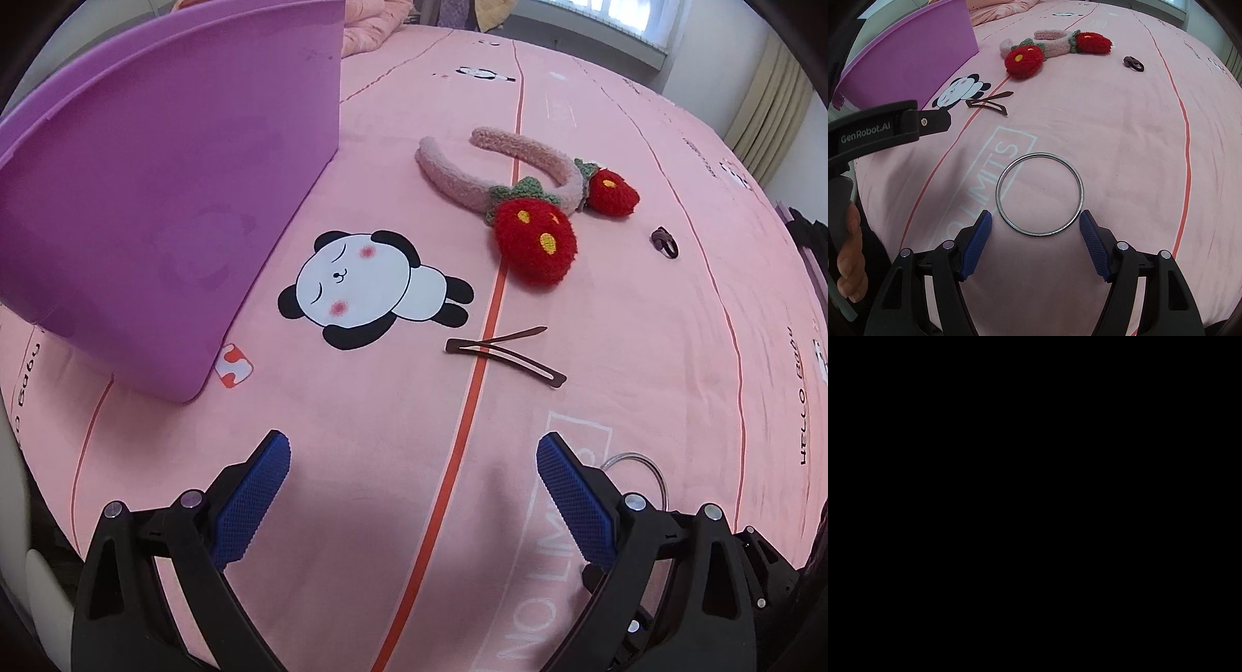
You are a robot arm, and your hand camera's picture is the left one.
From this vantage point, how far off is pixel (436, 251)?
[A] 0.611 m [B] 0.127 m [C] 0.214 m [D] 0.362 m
[C]
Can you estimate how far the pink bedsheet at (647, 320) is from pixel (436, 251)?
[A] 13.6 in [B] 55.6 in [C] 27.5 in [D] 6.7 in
[D]
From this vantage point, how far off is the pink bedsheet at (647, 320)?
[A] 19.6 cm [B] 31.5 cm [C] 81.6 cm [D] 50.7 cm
[A]
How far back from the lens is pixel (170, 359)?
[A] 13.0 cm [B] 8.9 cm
[A]
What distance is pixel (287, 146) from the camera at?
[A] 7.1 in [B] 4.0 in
[A]
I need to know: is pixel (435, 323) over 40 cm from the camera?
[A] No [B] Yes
[A]
